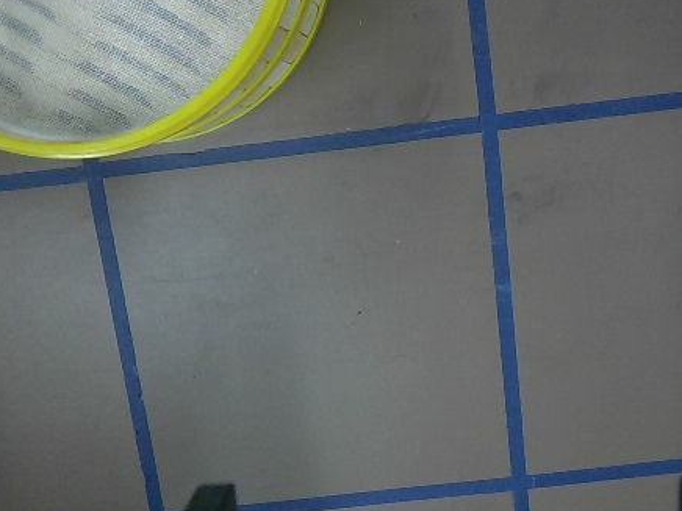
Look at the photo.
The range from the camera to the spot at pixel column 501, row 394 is 0.465 meters.
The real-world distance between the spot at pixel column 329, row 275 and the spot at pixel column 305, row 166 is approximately 0.070 meters.
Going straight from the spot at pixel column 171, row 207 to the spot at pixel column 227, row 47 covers 0.141 meters.
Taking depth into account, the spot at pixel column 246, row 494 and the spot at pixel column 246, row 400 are 0.067 meters apart.
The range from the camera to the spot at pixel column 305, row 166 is 0.441 meters.
